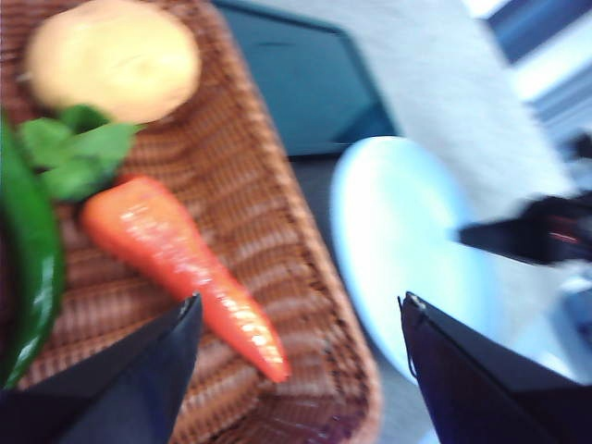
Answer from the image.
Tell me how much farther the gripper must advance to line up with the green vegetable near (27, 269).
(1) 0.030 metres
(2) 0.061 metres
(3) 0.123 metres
(2) 0.061 metres
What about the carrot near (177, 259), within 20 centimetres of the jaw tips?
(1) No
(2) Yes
(2) Yes
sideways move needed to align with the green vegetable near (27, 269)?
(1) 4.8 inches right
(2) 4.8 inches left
(2) 4.8 inches left
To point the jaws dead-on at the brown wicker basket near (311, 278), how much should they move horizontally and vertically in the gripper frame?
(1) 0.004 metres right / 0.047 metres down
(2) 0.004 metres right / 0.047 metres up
(1) 0.004 metres right / 0.047 metres down
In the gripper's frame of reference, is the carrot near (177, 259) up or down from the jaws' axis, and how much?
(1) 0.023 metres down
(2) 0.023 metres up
(1) 0.023 metres down
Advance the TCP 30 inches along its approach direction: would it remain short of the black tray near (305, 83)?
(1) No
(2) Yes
(1) No
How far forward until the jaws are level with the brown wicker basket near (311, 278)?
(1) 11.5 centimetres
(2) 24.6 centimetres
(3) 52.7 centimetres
(1) 11.5 centimetres
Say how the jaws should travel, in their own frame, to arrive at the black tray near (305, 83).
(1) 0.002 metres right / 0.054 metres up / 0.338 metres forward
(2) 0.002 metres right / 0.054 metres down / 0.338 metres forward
(1) 0.002 metres right / 0.054 metres up / 0.338 metres forward
